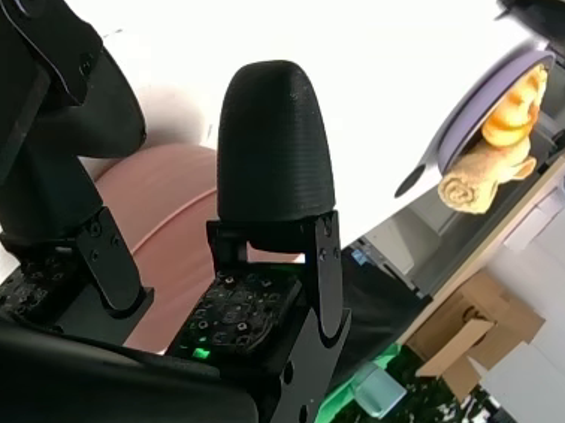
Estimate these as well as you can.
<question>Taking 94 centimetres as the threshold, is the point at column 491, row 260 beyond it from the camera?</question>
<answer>Yes.</answer>
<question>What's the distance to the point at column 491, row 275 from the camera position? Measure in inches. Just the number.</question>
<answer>88.0</answer>
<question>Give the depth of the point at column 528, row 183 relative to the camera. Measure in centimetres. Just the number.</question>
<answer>172.2</answer>
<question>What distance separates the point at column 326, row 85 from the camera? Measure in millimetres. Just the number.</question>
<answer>421</answer>
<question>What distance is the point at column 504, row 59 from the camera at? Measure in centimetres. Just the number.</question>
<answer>67.4</answer>
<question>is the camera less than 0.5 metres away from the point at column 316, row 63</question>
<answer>Yes.</answer>
